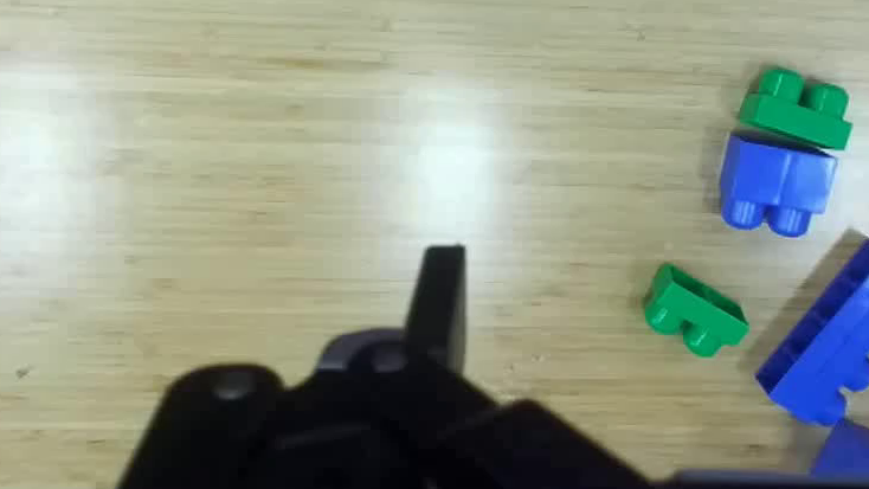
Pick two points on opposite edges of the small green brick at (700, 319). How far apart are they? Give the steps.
True span ≈ 6.9 cm
Edge pixels: (650, 289), (738, 341)
Span in pixels = √((738 − 650)² + (341 − 289)²) = 102 px
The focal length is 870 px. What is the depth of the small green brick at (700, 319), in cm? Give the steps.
Distance from the camera = focal length × true span / span in pixels = 870 × 6.9 / 102 = 58.9 cm
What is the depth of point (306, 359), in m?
0.593
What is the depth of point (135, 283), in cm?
57.2
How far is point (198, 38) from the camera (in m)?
0.538
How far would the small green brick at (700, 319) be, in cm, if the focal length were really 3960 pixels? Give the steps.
Distance from the camera = focal length × true span / span in pixels = 3960 × 6.9 / 102 = 267.9 cm
